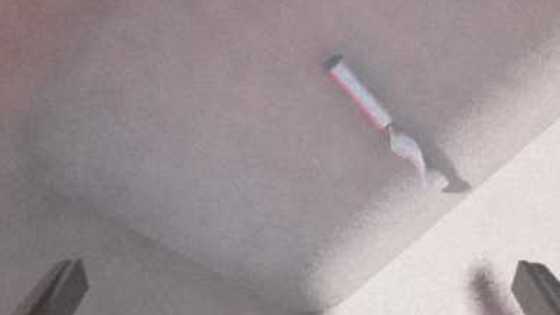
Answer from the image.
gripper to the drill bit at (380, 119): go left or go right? right
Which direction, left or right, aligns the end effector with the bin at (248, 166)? left
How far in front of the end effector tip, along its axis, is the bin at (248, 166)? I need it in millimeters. 89
